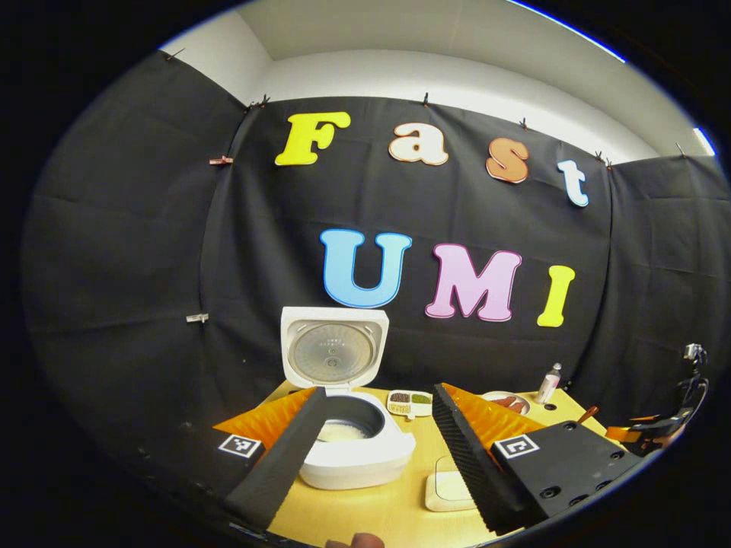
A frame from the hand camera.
[request] Say the depth of the rice cooker seen at (x=355, y=449). Tell me briefly.
[reply] Roughly 31.9 centimeters from the viewpoint.
[request] How far off is the point at (x=313, y=314) from whoever took this picture? Tell me briefly.
[reply] Around 48.0 centimeters.
[request] Is the point at (x=387, y=160) less than 180 centimeters away from where the picture was taken?
[reply] yes
[request] Work out whether the point at (x=396, y=308) or the point at (x=328, y=440) is the more distant one. Answer in a sentence.
[reply] I think the point at (x=396, y=308).
[request] So how far away from us is the point at (x=273, y=171) in this picture? Tell me briefly.
[reply] Roughly 86.4 centimeters.
[request] How much distance lies between the rice cooker seen at (x=355, y=449) and the point at (x=396, y=308), point to point? Answer in a sentence.
[reply] It comes to 59.6 centimeters.
[request] Estimate the distance between the camera and the point at (x=465, y=200). Tell me briefly.
[reply] Looks like 82.1 centimeters.
